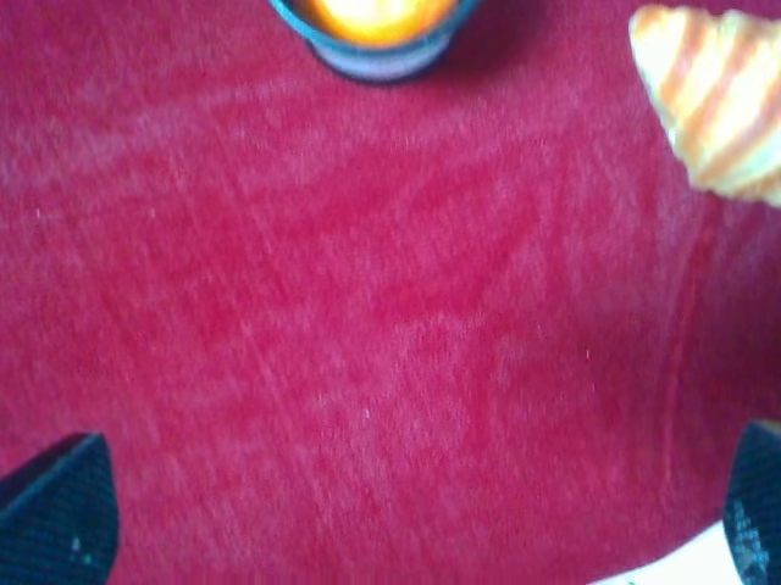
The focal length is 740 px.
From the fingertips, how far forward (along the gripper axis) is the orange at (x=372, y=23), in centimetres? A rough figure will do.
Around 23 centimetres to go.
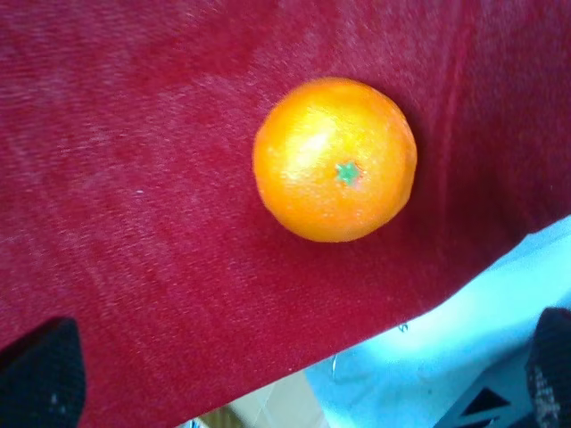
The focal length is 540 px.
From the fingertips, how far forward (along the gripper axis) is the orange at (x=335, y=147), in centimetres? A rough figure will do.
Around 11 centimetres to go.
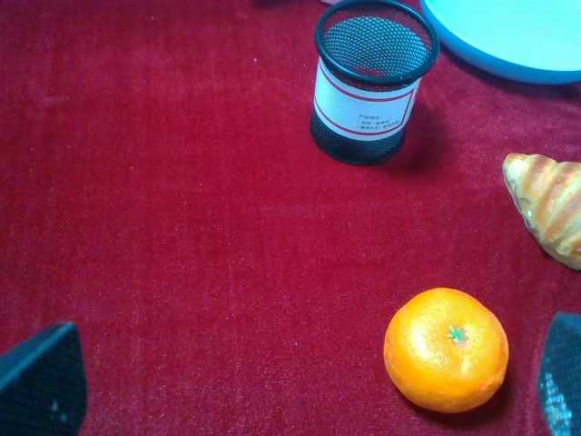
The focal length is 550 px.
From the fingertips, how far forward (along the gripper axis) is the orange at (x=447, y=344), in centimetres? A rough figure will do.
Around 16 centimetres to go.
